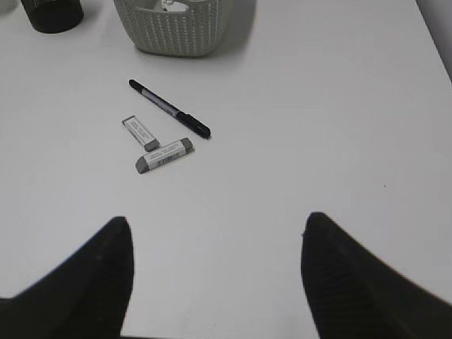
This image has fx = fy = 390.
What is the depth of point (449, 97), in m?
0.475
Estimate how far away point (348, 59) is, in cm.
52.3
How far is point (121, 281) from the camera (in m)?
0.107
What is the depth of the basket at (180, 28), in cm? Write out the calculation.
Physical size ≈ 13.8 cm
Edge pixels: (121, 22), (228, 22)
Apparent size = 228 − 121 = 107 px
Depth = focal length × physical size ÷ apparent size = 390 × 13.8 ÷ 107 = 50.3 cm
